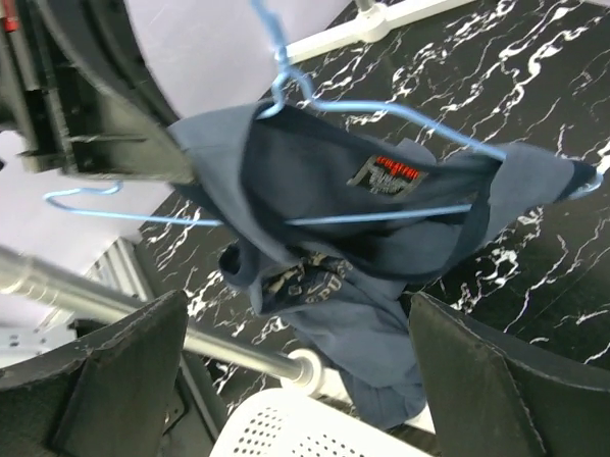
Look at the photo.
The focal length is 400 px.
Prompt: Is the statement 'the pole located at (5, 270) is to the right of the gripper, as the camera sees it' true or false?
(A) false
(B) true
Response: A

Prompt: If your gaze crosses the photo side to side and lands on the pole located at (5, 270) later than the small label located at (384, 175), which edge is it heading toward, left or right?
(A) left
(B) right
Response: A

